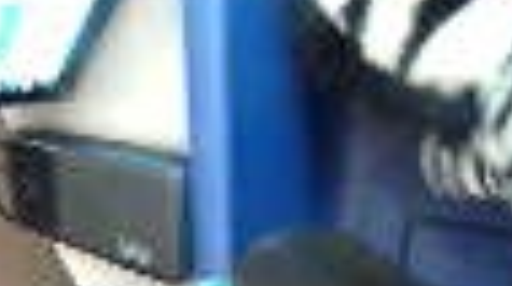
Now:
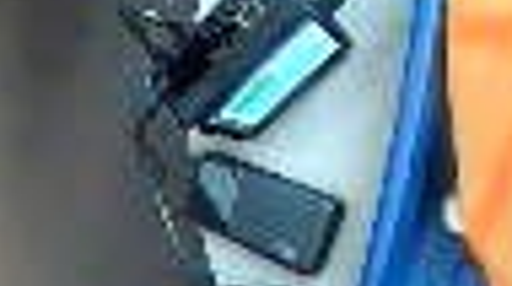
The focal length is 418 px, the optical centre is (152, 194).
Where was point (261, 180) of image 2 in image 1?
[89, 155]
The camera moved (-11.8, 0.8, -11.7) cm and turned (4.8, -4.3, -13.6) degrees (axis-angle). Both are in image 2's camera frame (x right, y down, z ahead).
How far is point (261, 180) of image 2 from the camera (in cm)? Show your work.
Match in image 1: (89, 155)
Lens distortion: small
Without the rotation = (89, 155) rotated by (-4.8, 4.3, 13.6) degrees = (127, 180)
Shift in x = 127 − 261 = -134 px
Pixels from centre = 127 − 152 = -25 px
Depth = (focal length × move right − pixels from centre × move ahead) / shift = (418 × (-11.8) − (-25) × (-11.7)) / (-134) = (-4932.4 − 292.5) / (-134) = -5224.9 / (-134) = 39.0 cm
